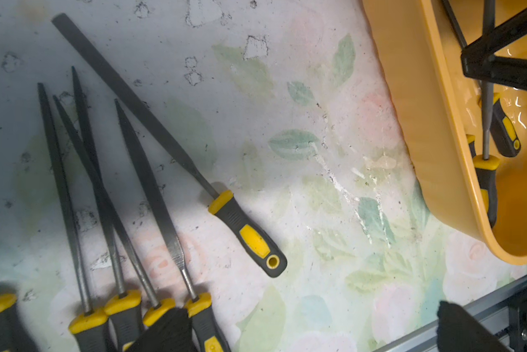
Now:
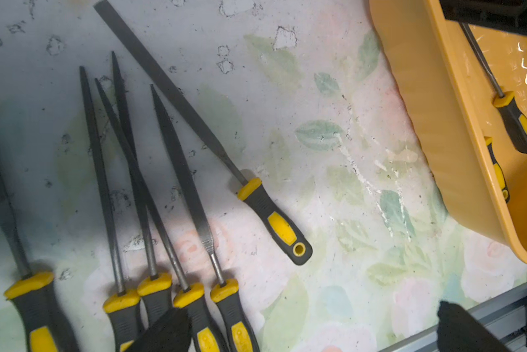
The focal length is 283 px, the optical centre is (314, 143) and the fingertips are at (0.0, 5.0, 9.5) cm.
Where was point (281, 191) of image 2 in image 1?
[255, 203]
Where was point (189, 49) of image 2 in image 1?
[155, 61]
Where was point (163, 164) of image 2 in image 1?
[130, 179]
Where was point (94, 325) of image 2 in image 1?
[62, 345]
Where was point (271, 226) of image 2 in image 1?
[243, 239]
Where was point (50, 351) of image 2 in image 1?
out of view
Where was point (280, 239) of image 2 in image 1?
[253, 252]
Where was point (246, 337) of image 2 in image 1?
[220, 351]
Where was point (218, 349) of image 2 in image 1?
out of view
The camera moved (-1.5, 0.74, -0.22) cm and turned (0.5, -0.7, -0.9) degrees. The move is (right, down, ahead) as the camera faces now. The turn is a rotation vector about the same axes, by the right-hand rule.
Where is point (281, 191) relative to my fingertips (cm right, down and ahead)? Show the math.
Match in image 1: (255, 203)
Lens distortion: small
With the camera's turn undone = (255, 203) rotated by (-0.5, 0.7, 0.9) degrees = (258, 205)
Shift in x = 258 - 281 = -23 px
Pixels from centre = 258 - 314 = -56 px
Depth = (focal length * move right - pixels from centre * move ahead) / shift = (283 * (-1.5) - (-56) * (-0.22)) / (-23) = (-424.5 - 12.32) / (-23) = -436.82 / (-23) = 19.0 cm
Right of the camera: about -2.2 cm
Down from the camera: about 3.0 cm
Offset = (right, down, depth) - fingertips = (-2.2, 3.0, 19.0) - (0.0, 5.0, 9.5) = (-2.2, -2.0, 9.5) cm
Between the fingers? no
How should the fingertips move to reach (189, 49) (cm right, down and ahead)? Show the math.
Match in image 1: (155, 61)
Lens distortion: small
With the camera's turn undone = (155, 61) rotated by (-0.5, 0.7, 0.9) degrees = (161, 62)
Shift in x = 161 - 189 = -28 px
Pixels from centre = 161 - 314 = -153 px
Depth = (focal length * move right - pixels from centre * move ahead) / shift = (283 * (-1.5) - (-153) * (-0.22)) / (-28) = (-424.5 - 33.66) / (-28) = -458.16 / (-28) = 16.4 cm
Right of the camera: about -7.2 cm
Down from the camera: about -5.2 cm
Offset = (right, down, depth) - fingertips = (-7.2, -5.2, 16.4) - (0.0, 5.0, 9.5) = (-7.2, -10.2, 6.9) cm
Between the fingers? no
